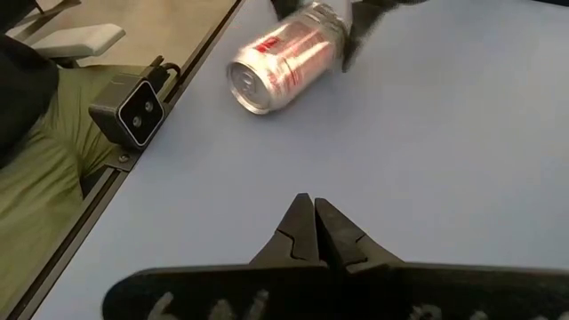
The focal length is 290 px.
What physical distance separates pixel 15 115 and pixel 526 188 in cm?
64.5

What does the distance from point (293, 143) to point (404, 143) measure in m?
0.107

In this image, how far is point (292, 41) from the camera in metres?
0.251

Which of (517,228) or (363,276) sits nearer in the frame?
(363,276)

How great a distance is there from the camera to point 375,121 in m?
0.292

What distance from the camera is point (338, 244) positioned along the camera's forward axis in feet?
0.229

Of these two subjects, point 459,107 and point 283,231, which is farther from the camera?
point 459,107

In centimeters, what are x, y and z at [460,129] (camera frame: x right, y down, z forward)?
(17.7, -3.3, 29.2)

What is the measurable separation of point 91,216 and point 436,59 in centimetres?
39.6

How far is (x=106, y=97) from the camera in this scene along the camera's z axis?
0.224 meters

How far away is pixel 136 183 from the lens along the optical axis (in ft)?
0.793

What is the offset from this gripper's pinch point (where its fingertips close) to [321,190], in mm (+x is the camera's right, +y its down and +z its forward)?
(18, 6, 138)

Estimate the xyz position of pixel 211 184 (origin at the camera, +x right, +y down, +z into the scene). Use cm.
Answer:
(-6.5, 1.9, 24.5)

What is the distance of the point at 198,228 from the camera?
225 millimetres

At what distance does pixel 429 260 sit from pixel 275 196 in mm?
130

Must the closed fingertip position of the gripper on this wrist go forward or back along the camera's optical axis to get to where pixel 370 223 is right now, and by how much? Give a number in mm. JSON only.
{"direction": "forward", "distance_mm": 124}

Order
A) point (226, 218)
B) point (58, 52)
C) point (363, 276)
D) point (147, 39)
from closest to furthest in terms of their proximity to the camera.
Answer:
point (363, 276)
point (226, 218)
point (58, 52)
point (147, 39)

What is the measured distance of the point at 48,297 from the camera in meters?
0.193

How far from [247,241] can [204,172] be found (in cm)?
7.2

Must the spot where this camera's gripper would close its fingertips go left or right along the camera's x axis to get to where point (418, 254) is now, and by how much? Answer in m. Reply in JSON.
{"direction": "right", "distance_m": 0.090}

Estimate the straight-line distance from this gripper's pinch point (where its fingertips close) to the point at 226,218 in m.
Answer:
0.137

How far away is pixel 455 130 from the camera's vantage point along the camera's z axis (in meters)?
0.291

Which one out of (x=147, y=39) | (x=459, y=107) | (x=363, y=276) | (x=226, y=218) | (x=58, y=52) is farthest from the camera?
(x=147, y=39)

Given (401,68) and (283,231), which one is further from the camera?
(401,68)

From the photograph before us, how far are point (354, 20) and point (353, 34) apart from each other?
12 mm

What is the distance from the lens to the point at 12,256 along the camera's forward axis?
13.96 inches

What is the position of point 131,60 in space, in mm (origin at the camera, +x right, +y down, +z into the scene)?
(-854, -554, 1560)
